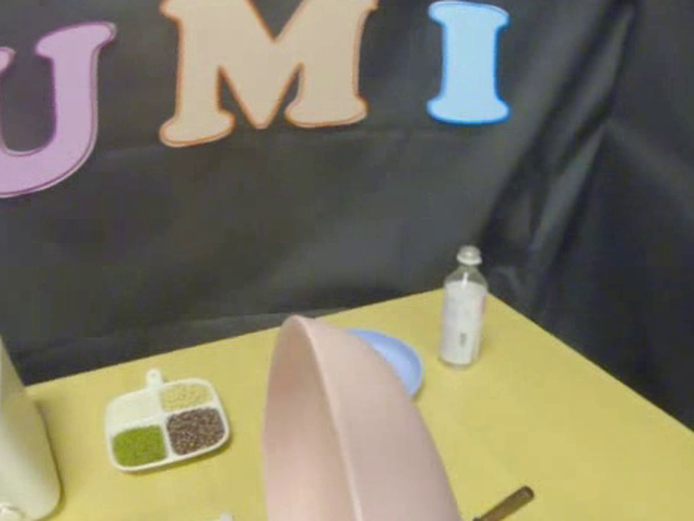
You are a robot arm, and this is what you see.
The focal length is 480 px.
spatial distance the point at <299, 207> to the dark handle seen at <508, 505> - 705 mm
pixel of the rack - no rack visible
